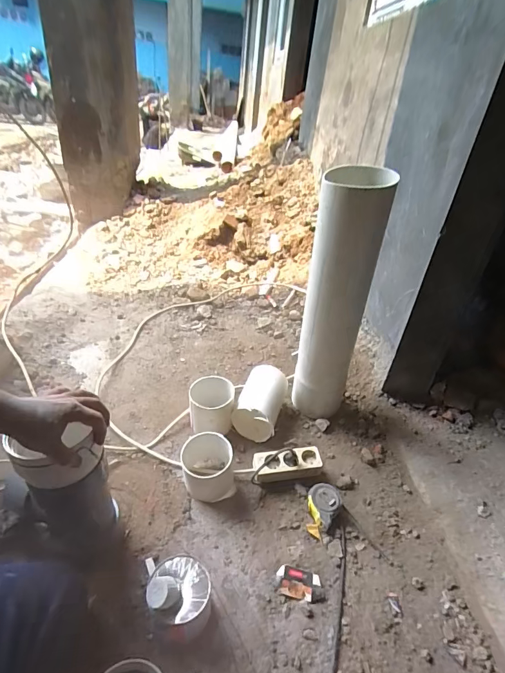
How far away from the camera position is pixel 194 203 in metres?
2.158

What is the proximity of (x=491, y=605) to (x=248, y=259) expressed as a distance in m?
1.566

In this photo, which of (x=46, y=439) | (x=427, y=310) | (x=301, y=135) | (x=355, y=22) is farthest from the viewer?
(x=301, y=135)

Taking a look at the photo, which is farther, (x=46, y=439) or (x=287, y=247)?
(x=287, y=247)

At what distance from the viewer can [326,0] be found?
1.964 meters

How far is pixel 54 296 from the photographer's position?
1.548 metres

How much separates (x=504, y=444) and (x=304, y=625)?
697mm

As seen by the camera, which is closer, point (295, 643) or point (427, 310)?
point (295, 643)

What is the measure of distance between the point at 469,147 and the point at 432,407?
2.189ft

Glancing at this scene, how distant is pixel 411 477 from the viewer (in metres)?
0.911

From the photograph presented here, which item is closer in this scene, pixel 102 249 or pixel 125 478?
pixel 125 478

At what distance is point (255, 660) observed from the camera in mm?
622

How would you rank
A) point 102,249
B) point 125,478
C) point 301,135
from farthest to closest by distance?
point 301,135 → point 102,249 → point 125,478

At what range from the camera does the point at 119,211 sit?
2.232 m

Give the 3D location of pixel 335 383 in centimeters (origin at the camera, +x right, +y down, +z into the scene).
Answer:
(21.7, 12.4, 100.6)

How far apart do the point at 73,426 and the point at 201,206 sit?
178.4 cm

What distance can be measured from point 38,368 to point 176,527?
0.672 m

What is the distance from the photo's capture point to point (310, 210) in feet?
6.025

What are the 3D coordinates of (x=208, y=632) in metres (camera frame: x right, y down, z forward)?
(-0.074, 0.497, 0.642)

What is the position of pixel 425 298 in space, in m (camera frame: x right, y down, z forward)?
(0.439, -0.096, 0.972)

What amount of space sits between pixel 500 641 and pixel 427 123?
41.58 inches

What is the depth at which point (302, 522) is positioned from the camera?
0.833m

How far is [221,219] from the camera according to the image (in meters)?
1.889
